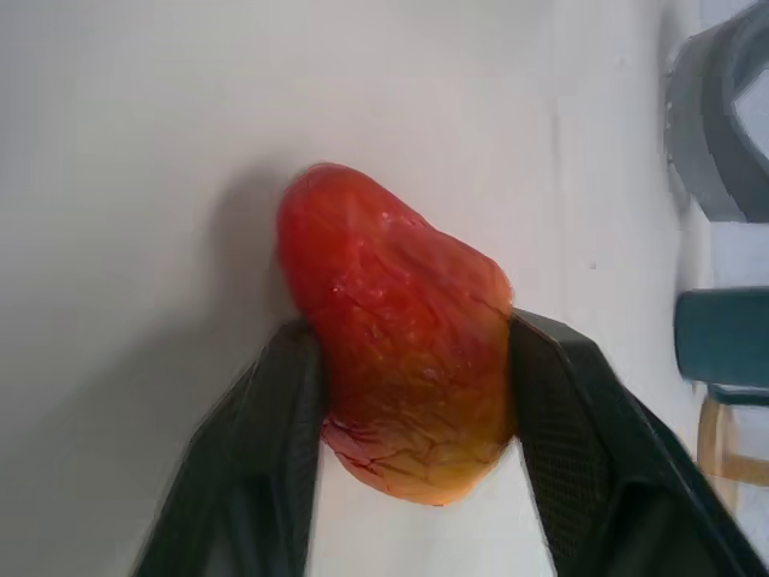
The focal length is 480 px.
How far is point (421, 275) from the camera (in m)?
0.082
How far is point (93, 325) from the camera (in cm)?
7.2
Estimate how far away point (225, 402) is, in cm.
6.7
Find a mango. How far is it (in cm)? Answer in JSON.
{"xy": [403, 341], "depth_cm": 8.0}
